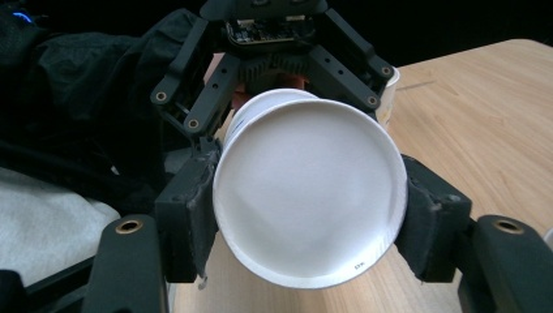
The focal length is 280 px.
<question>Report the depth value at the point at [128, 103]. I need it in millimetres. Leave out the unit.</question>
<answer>313</answer>
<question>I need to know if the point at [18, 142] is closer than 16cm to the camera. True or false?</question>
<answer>False</answer>
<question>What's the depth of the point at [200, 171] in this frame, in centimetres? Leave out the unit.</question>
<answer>8.3</answer>
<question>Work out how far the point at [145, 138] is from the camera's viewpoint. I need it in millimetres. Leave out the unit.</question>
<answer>375</answer>
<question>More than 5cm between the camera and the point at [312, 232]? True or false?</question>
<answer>True</answer>
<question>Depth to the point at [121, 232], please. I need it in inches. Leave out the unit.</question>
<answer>2.6</answer>
